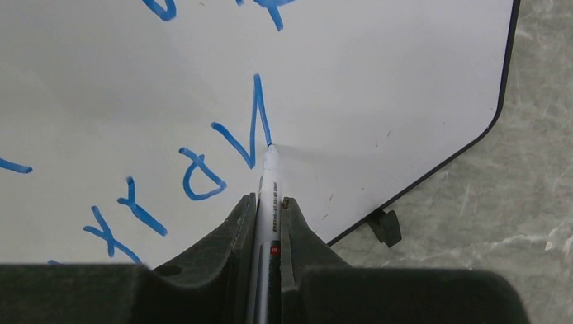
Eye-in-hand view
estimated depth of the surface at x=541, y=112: 324 mm
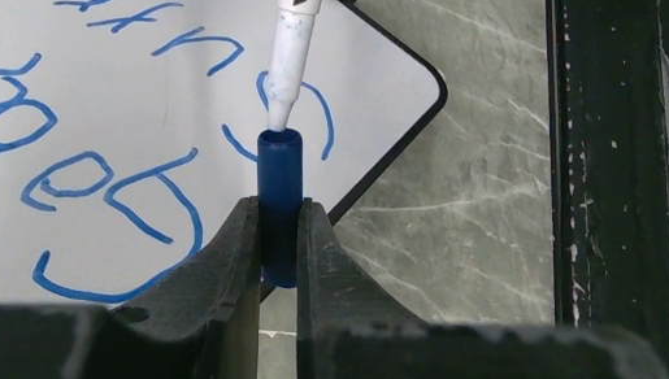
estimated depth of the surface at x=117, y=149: 238 mm
